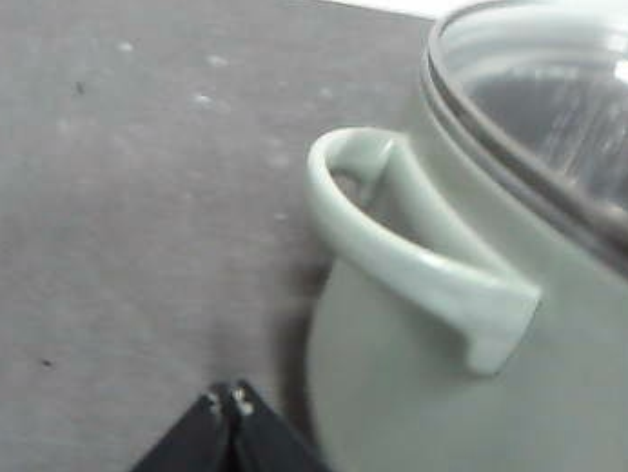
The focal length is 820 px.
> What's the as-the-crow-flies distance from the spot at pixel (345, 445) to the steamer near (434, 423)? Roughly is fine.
It's about 42 mm.
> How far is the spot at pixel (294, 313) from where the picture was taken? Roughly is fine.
352 mm, roughly.
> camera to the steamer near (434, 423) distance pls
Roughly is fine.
211 mm from the camera.
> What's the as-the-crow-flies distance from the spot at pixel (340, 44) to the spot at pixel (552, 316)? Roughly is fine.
Just about 518 mm.
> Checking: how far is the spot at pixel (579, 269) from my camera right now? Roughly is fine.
It's about 175 mm away.
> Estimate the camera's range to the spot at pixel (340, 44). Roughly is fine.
668 mm, roughly.
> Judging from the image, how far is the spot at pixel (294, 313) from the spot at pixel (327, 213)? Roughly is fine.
Around 167 mm, point to point.
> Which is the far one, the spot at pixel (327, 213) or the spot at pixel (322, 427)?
It's the spot at pixel (322, 427).
